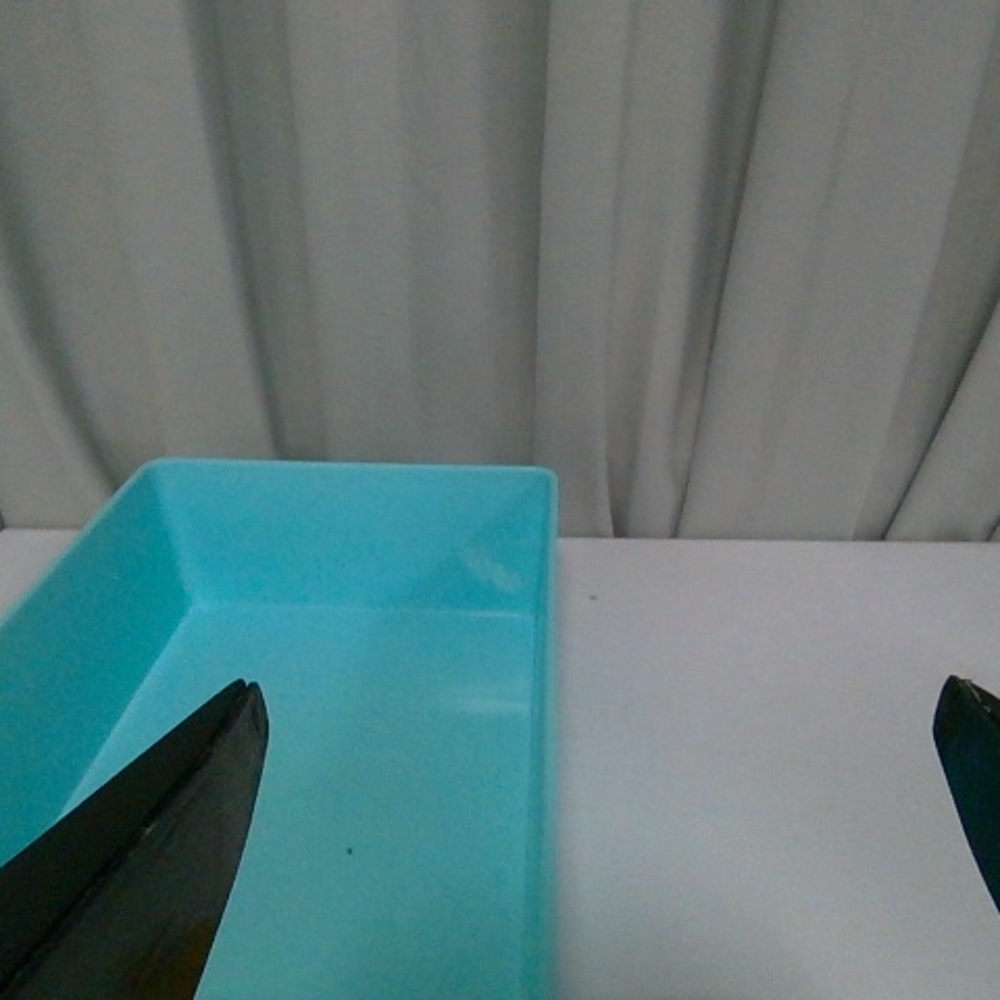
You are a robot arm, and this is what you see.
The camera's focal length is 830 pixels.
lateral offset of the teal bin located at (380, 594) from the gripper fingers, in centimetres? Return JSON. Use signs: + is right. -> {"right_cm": -9.2}
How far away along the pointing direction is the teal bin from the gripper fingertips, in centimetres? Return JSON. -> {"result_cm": 35.4}
